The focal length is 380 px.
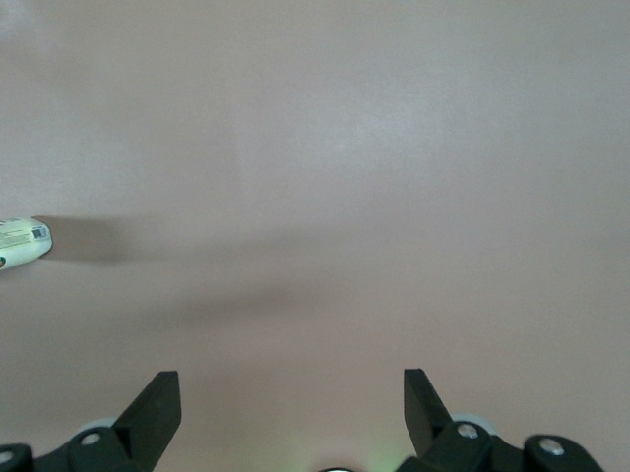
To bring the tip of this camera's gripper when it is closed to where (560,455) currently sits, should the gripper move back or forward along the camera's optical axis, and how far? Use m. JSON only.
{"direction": "back", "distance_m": 0.072}

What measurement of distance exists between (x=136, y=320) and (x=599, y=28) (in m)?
0.90

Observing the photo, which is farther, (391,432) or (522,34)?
(391,432)

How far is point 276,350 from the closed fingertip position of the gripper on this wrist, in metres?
0.54

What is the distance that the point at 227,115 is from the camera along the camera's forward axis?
0.61 meters

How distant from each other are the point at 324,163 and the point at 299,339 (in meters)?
0.31

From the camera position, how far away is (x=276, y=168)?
62.8cm

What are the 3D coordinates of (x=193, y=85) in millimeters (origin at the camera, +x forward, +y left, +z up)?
(607, 199, 245)

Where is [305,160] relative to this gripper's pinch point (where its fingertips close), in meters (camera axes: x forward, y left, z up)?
(0.462, 0.008, 0.186)

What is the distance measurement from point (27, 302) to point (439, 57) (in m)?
0.81

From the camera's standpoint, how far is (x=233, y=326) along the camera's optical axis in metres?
0.67

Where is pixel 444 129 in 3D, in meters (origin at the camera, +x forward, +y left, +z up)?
(0.616, -0.206, 0.176)

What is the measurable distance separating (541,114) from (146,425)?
0.69m

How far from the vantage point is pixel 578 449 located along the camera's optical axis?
0.09 m

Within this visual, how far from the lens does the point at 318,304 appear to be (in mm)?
665

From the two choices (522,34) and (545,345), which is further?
(545,345)

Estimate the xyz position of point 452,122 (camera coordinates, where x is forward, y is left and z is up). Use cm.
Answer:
(61.4, -21.9, 18.7)

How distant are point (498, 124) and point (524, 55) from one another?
0.363ft

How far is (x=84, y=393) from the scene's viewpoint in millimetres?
694

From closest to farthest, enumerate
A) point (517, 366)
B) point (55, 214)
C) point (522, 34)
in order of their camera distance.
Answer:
point (522, 34) < point (55, 214) < point (517, 366)

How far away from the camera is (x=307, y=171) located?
0.63 meters

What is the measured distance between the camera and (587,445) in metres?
0.71

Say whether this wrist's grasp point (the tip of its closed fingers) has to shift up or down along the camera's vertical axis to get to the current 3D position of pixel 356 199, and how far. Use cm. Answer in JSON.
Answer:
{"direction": "up", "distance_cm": 12.4}

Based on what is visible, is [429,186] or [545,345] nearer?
[429,186]

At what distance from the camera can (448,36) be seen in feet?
1.95

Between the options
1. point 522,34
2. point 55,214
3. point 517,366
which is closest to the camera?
point 522,34

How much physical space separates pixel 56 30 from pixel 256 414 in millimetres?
725
